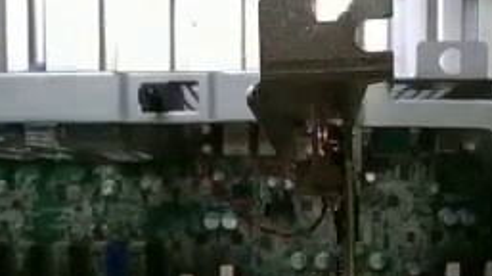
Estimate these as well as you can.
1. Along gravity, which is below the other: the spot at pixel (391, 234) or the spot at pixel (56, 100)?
the spot at pixel (391, 234)
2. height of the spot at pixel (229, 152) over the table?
~33 mm
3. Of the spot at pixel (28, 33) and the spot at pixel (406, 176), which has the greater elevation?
the spot at pixel (406, 176)
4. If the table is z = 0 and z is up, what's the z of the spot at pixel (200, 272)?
~23 mm
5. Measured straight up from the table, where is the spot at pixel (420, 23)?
~0 mm
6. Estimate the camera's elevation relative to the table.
~419 mm
